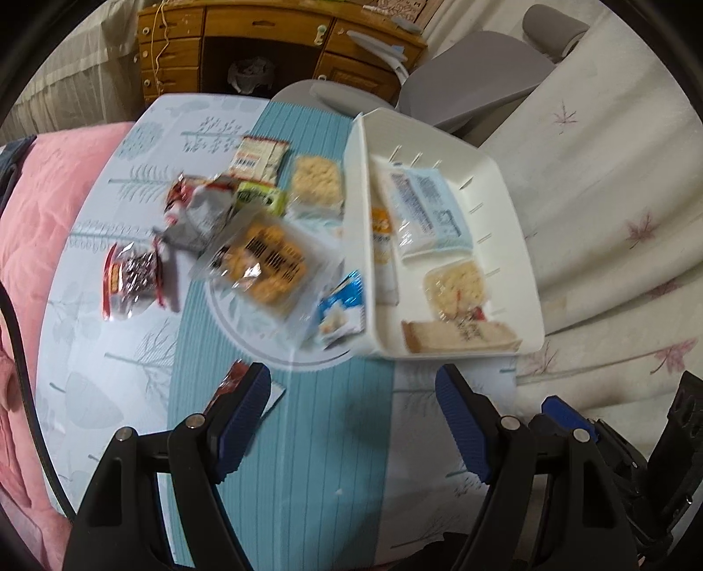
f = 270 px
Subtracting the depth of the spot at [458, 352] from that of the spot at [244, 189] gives 0.049 metres.
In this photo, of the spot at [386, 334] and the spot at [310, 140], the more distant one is the spot at [310, 140].
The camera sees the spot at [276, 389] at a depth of 0.239 metres.
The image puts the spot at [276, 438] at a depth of 0.226 metres.
